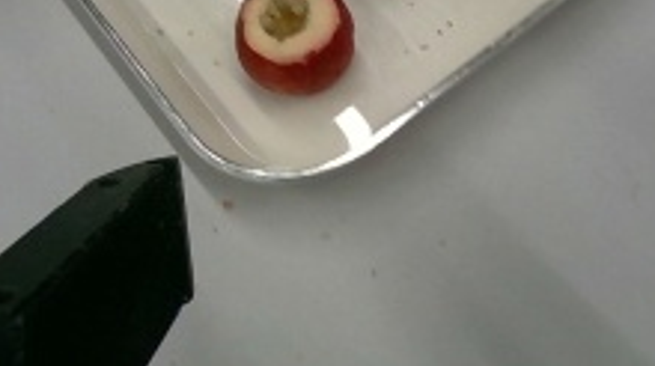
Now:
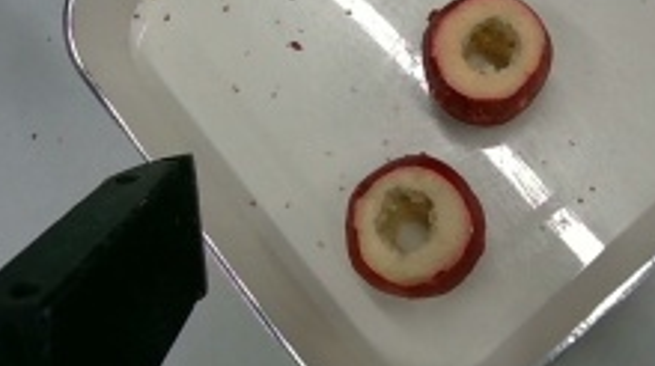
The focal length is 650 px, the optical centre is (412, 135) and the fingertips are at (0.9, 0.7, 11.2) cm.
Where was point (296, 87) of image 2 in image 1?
out of view
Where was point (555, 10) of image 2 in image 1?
out of view
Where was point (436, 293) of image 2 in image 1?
[309, 89]
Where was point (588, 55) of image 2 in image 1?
out of view
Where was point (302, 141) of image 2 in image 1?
out of view
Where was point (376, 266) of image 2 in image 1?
[258, 48]
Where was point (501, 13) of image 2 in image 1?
out of view
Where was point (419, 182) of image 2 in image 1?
out of view
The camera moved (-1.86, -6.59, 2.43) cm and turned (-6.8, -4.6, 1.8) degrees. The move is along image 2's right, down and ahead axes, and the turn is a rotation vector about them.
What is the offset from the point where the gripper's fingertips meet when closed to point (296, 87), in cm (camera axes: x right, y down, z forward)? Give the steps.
Match in image 1: out of view, so can't triangulate
Depth: about 16.8 cm
Right of the camera = (x - centre x) * depth / focal length = (296 - 412) * 16.8 / 650 = -3.0 cm
Down from the camera = (y - centre y) * depth / focal length = (87 - 135) * 16.8 / 650 = -1.2 cm
Offset = (right, down, depth) - fingertips = (-3.0, -1.2, 16.8) - (0.9, 0.7, 11.2) = (-3.9, -1.9, 5.6) cm
Between the fingers? no
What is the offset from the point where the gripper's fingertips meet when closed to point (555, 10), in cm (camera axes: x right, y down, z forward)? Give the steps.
Match in image 1: out of view, so can't triangulate
Depth: about 16.6 cm
Right of the camera = (x - centre x) * depth / focal length = (555 - 412) * 16.6 / 650 = 3.7 cm
Down from the camera = (y - centre y) * depth / focal length = (10 - 135) * 16.6 / 650 = -3.2 cm
Offset = (right, down, depth) - fingertips = (3.7, -3.2, 16.6) - (0.9, 0.7, 11.2) = (2.8, -3.9, 5.4) cm
Between the fingers? no
